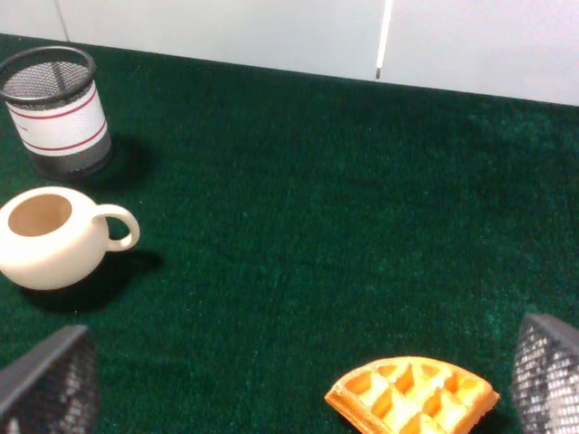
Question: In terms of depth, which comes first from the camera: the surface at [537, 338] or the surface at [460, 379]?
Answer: The surface at [537, 338].

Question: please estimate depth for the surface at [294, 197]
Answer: 53.8 centimeters.

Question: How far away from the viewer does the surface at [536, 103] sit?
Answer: 65.3 centimeters.

